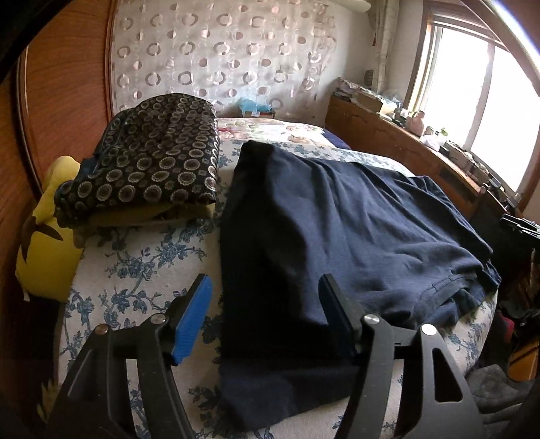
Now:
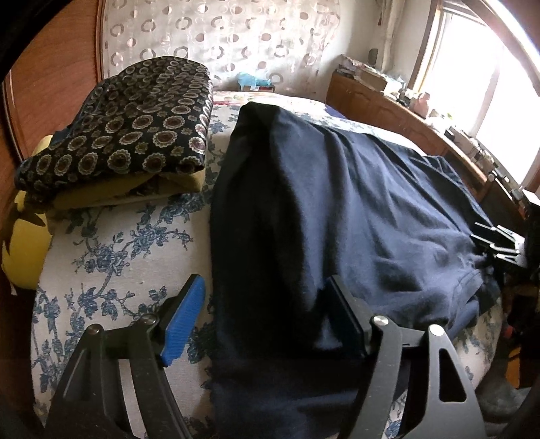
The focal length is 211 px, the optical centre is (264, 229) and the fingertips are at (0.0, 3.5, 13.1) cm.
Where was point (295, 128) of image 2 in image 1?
[286, 164]
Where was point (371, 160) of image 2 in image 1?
[353, 187]
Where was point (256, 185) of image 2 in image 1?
[255, 214]
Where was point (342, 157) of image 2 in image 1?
[326, 186]
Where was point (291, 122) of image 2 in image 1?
[283, 159]
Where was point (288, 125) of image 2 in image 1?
[280, 162]
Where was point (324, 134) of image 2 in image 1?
[312, 167]
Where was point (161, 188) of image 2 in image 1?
[180, 214]
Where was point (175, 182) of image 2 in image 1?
[191, 210]
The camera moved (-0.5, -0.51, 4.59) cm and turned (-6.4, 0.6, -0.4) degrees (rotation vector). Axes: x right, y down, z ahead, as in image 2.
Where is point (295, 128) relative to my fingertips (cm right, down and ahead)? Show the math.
Same point in image 1: (286, 164)
Lens distortion: too large to triangulate
Depth by eye ≈ 17.9 cm
Right of the camera ≈ 2.9 cm
Down from the camera ≈ -9.4 cm
From the fingertips = (right, down, depth) - fingertips = (2.9, -9.4, 17.9) - (0.0, 3.5, 13.1) = (2.9, -12.9, 4.8) cm
Would the fingertips close on that exact spot? no
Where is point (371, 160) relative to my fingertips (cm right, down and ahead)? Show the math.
Same point in image 1: (353, 187)
Lens distortion: too large to triangulate
Depth by eye ≈ 21.9 cm
Right of the camera ≈ 12.8 cm
Down from the camera ≈ -8.3 cm
From the fingertips = (right, down, depth) - fingertips = (12.8, -8.3, 21.9) - (0.0, 3.5, 13.1) = (12.8, -11.8, 8.8) cm
Would the fingertips close on that exact spot? no
